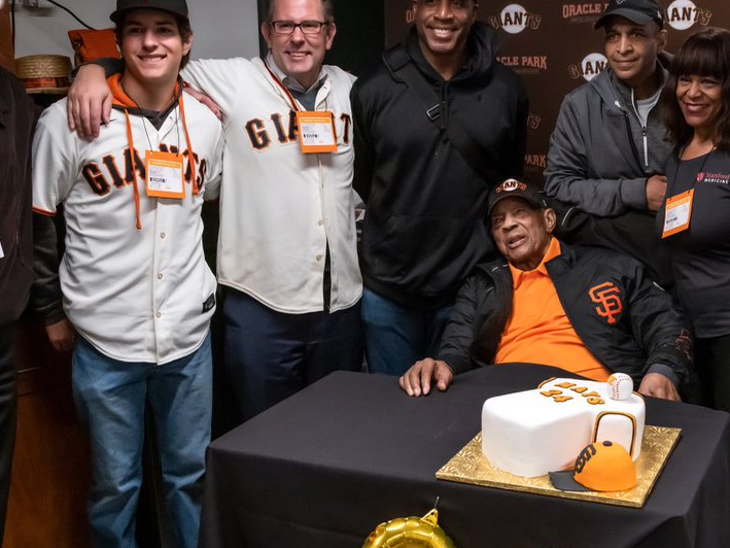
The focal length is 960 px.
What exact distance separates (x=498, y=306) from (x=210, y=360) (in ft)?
2.57

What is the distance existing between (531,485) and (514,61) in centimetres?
238

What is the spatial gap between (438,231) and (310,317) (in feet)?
1.41

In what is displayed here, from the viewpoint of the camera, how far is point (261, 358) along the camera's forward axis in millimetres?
2672

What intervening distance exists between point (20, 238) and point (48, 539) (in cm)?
101

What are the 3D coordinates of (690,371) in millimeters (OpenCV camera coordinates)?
(771, 230, 2232)

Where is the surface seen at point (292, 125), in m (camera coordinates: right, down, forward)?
(-0.19, -0.40, 2.62)

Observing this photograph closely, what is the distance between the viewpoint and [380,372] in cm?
283

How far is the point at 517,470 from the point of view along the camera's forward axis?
5.22ft

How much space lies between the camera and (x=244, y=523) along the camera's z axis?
185 cm

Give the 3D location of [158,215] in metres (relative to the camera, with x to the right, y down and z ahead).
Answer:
(-0.51, -0.14, 2.43)

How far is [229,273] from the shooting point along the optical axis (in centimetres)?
265

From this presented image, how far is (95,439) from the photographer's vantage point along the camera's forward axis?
2489 mm

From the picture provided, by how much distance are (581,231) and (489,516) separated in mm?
1254

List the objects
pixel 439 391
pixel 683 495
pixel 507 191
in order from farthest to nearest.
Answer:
pixel 507 191, pixel 439 391, pixel 683 495

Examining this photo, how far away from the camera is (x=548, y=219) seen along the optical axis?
2.53 m

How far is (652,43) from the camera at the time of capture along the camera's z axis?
252 centimetres

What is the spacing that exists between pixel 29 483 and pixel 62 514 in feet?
0.50

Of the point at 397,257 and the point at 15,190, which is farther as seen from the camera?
the point at 397,257

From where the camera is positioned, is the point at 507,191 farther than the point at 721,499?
Yes

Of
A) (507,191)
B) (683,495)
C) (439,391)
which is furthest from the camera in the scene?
(507,191)

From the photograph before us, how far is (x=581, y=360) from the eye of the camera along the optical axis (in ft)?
7.84

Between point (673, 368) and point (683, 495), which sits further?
point (673, 368)
